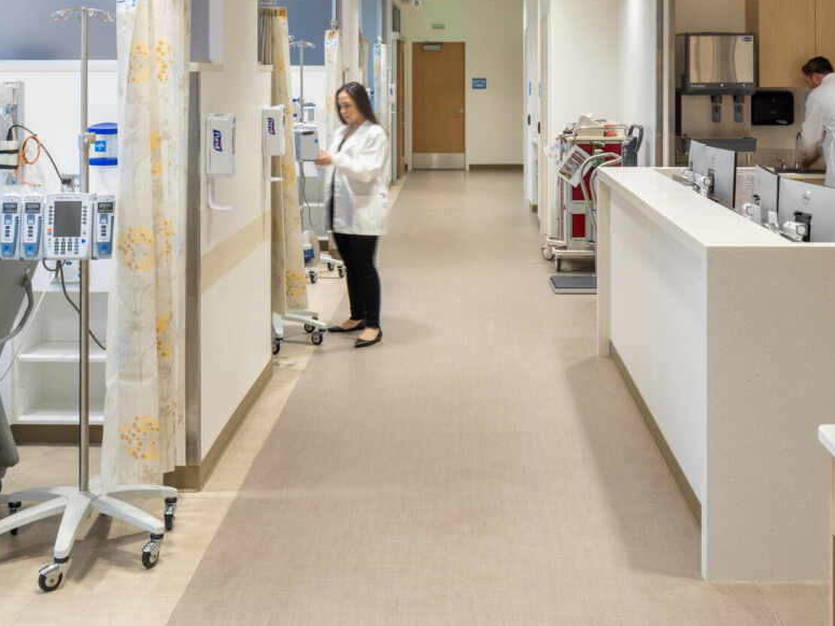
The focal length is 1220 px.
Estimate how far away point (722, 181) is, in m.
5.24
